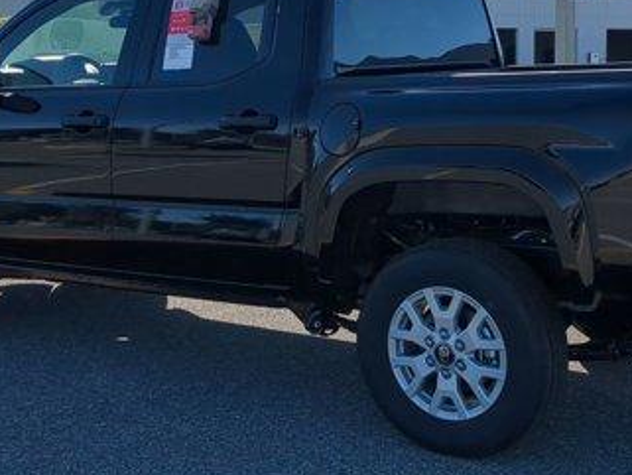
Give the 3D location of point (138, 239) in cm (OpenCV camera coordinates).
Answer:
(-79, 1, 503)

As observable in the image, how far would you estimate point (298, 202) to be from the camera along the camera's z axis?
176 inches

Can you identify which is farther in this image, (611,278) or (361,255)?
(361,255)

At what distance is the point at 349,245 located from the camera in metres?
4.52

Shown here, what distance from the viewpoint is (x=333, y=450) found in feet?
14.2

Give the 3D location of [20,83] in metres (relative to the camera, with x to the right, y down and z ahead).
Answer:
(-1.44, -0.75, 5.47)

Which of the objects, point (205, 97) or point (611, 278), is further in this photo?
point (205, 97)

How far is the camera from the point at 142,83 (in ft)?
16.4

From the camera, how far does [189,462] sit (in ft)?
13.9

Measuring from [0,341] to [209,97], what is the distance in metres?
2.07

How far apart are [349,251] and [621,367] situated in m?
1.61

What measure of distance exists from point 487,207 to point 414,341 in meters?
0.58

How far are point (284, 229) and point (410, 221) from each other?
1.69 feet

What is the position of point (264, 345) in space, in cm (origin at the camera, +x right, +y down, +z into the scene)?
(-26, 56, 583)

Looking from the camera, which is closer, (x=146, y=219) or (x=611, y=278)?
(x=611, y=278)

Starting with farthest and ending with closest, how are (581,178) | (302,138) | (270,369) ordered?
(270,369) > (302,138) > (581,178)

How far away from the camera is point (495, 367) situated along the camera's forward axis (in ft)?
13.4

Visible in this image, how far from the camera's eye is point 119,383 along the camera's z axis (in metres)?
5.21

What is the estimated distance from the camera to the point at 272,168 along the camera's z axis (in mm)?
4529

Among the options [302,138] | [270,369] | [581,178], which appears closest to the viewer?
[581,178]

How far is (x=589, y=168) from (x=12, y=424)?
8.38 feet

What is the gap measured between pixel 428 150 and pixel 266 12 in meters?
1.09

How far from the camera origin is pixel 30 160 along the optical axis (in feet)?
17.5
